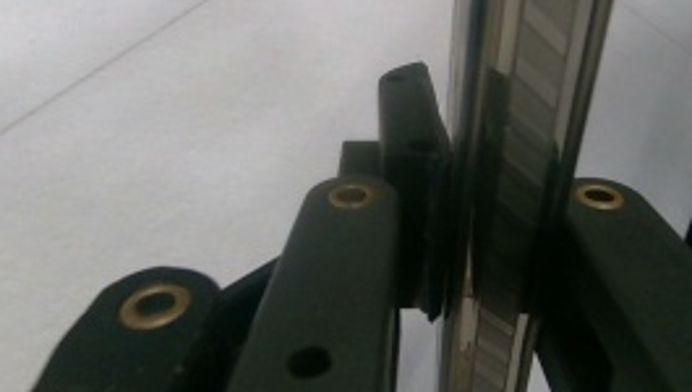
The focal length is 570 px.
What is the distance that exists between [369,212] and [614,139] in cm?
18.7

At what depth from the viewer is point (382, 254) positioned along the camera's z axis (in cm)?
7.0

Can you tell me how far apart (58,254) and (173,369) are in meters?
0.123

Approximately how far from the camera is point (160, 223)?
175mm

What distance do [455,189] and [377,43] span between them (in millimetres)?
156

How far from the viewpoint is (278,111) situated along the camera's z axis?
20.0 cm

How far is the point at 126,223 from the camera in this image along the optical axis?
173 mm

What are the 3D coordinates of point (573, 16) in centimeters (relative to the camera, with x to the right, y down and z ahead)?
(2.5, -2.0, 5.9)

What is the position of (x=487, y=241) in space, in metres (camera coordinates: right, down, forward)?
(0.019, 0.006, 0.077)

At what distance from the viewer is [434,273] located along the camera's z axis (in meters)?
0.093

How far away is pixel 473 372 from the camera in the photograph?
0.089 m

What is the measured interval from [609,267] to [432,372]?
0.373 ft

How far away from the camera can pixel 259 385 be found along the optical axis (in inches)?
2.13

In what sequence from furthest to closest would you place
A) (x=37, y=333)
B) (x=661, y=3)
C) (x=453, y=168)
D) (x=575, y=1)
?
1. (x=661, y=3)
2. (x=37, y=333)
3. (x=453, y=168)
4. (x=575, y=1)

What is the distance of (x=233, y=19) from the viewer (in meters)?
0.214

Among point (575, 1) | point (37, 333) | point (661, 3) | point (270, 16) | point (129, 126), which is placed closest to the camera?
point (575, 1)

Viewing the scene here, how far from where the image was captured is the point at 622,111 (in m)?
0.236

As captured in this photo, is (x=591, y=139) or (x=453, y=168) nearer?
(x=453, y=168)

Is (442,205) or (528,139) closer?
(528,139)

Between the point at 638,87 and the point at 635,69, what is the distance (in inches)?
0.46

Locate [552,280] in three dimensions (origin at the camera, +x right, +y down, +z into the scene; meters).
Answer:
(0.030, 0.012, 0.079)

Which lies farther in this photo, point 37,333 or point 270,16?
point 270,16

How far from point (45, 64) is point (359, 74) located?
0.104m
